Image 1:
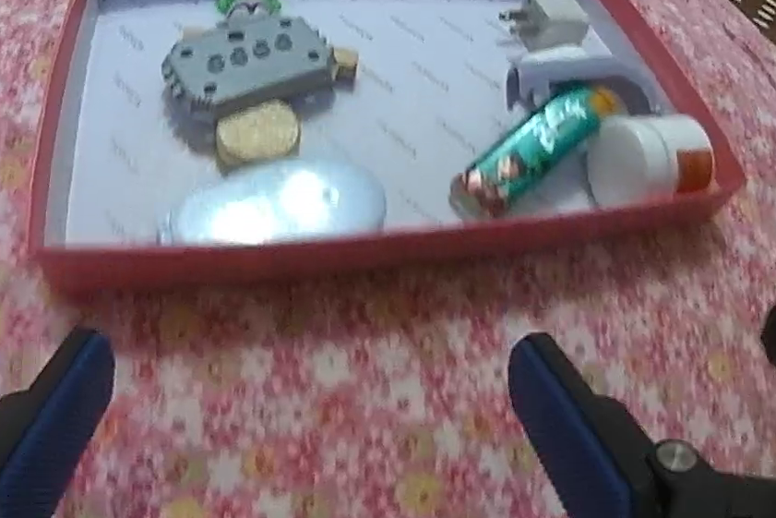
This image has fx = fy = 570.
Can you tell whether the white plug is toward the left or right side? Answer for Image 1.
Right
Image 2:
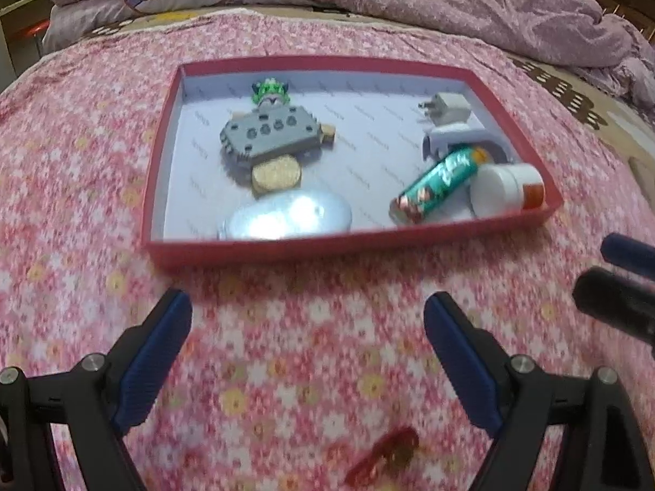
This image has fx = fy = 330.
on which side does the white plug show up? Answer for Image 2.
Right
